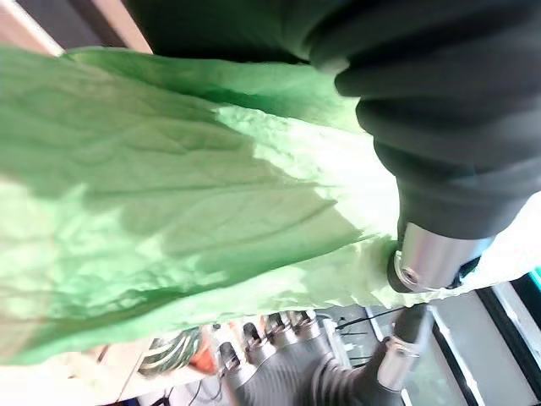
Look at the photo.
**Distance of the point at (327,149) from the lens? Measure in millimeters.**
111 millimeters

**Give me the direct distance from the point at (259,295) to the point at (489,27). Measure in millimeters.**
92 millimeters

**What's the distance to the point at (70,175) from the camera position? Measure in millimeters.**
85 millimeters

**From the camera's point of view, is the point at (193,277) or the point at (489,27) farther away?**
the point at (193,277)

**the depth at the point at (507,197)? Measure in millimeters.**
58 millimeters

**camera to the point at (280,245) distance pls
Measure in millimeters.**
99 millimeters

